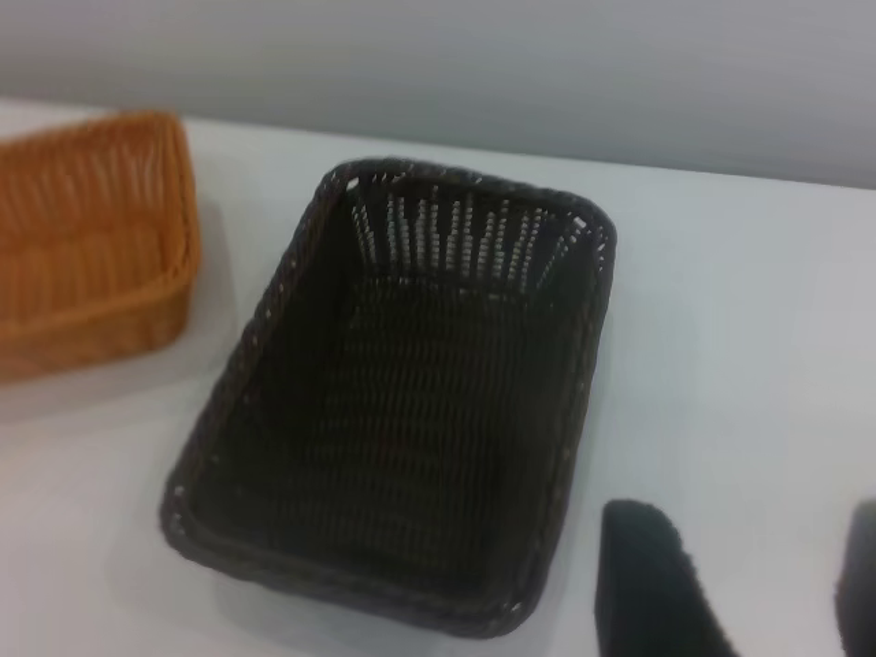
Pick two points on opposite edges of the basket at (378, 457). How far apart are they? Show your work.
Real size ≈ 20.4 cm
Opposite edges: (238, 344), (580, 431)
Size in pixels = √((580 − 238)² + (431 − 344)²) = 353 px
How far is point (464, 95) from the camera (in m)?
0.758
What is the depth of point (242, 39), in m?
0.747
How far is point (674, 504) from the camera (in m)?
0.524
